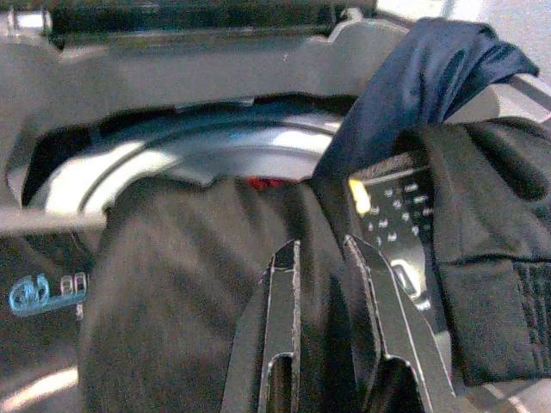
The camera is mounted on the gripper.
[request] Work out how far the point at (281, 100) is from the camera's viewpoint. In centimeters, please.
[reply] Estimated at 43.6 cm.
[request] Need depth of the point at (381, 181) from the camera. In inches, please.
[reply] The depth is 6.6 in.
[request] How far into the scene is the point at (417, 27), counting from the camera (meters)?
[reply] It's roughly 0.323 m from the lens.
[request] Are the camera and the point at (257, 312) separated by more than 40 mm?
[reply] yes
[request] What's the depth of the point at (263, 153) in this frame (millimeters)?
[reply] Around 468 mm.
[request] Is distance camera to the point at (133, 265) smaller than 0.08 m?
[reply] no
